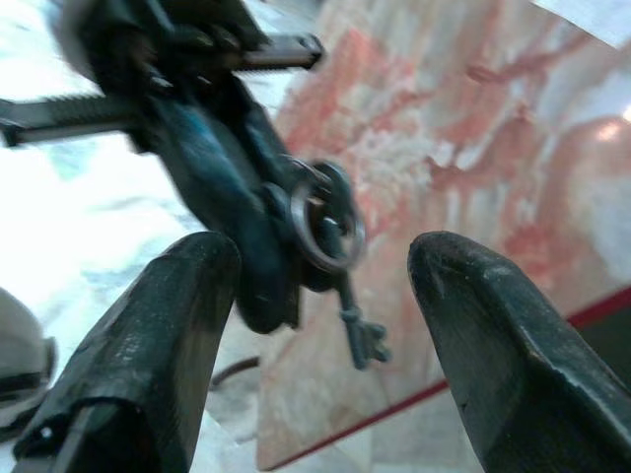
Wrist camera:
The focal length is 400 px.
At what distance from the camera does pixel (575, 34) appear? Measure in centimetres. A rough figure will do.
24 centimetres

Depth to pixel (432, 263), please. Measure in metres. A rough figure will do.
0.09 metres

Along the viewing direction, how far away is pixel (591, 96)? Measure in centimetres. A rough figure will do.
22 centimetres

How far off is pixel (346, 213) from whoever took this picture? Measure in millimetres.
112 millimetres

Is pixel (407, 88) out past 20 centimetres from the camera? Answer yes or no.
yes

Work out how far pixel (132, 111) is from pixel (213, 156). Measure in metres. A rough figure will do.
0.04 metres

